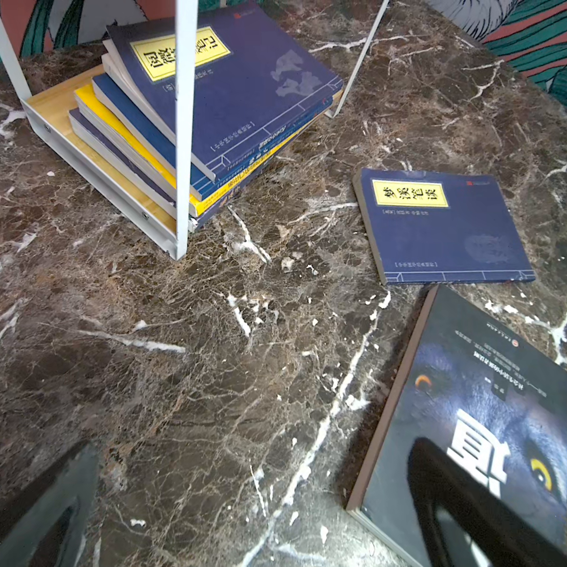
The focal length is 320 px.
Query: If the gripper stays where it is, which is farther from its fingertips, the blue book at 437,219 or the top book at 261,81?
Result: The blue book
Query: Measured from the camera's view, what's the offset of the top book at 261,81 from the yellow label at 397,193 in left/right, up/down and forward/back?
Result: Left by 15.8cm, up by 7.6cm, back by 7.7cm
